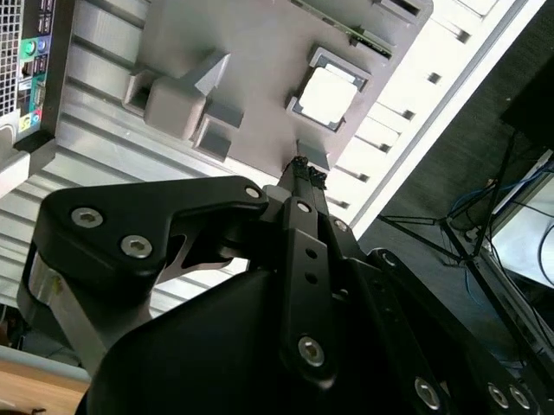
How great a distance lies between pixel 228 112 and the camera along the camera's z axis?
0.324 m

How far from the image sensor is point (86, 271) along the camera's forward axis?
0.226 ft

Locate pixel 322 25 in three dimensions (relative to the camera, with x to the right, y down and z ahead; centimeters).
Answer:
(4.1, -15.6, 29.5)

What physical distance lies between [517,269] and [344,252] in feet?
5.210

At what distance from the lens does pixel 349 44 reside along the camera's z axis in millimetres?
302

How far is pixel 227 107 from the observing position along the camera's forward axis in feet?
1.092

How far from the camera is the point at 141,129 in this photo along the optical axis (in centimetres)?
35.6

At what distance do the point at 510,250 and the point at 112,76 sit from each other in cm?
147.5

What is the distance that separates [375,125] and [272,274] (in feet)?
0.971

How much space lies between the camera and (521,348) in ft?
2.639

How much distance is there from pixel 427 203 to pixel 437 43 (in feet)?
3.865

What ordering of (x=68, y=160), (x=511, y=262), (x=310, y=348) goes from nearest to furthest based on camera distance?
(x=310, y=348) → (x=68, y=160) → (x=511, y=262)

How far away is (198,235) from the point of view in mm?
102

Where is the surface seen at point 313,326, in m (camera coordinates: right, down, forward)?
(0.008, 0.024, 0.070)

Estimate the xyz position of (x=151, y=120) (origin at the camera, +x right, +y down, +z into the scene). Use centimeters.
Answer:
(-7.3, -5.0, 20.0)

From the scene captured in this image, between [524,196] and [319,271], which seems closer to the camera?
[319,271]

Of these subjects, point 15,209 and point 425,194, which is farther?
point 425,194

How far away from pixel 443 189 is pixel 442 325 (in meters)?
1.394

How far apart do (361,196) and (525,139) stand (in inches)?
45.45

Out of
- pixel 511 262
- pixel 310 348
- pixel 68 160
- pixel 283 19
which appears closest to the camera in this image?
pixel 310 348

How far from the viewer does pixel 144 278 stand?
70 mm

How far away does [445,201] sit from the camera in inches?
53.95

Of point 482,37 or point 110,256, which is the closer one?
point 110,256
